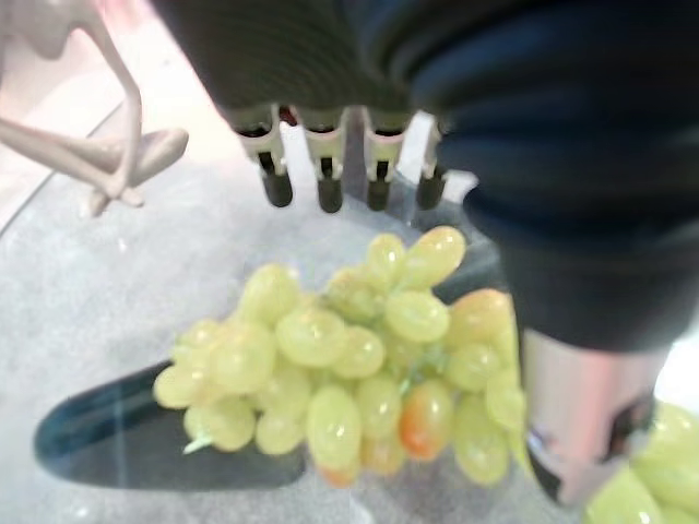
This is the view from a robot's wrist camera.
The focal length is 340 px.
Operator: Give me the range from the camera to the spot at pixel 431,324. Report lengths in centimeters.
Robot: 12.7 centimeters
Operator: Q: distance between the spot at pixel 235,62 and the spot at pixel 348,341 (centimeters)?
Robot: 9.5 centimeters
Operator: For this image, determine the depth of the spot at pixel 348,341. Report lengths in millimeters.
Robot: 131 millimeters
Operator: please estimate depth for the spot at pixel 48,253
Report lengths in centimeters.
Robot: 87.3 centimeters
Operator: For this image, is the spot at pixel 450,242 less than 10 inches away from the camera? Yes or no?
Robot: Yes
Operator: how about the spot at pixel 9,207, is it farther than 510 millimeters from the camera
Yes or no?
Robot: Yes
